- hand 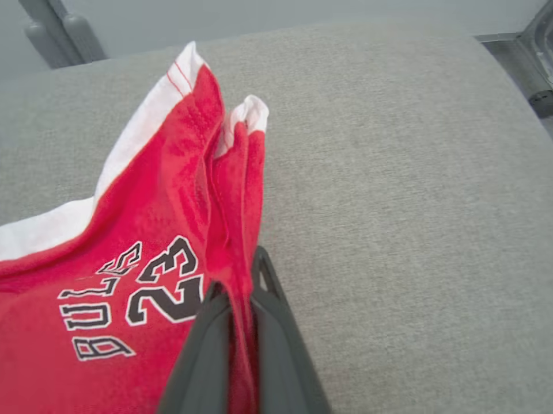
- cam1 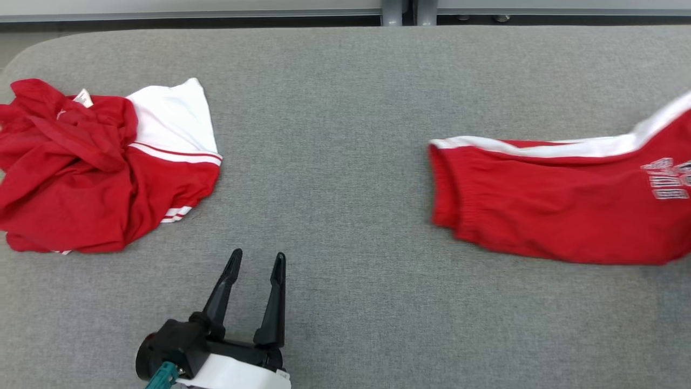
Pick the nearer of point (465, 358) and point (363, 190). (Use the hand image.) Point (465, 358)
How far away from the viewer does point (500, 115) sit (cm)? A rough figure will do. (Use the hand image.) About 23 cm
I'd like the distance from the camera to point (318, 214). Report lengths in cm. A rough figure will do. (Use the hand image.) About 18 cm
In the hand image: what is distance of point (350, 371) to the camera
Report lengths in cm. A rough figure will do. About 15 cm
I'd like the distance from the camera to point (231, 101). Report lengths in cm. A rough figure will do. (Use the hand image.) About 22 cm
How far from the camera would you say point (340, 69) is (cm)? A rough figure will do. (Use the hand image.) About 24 cm
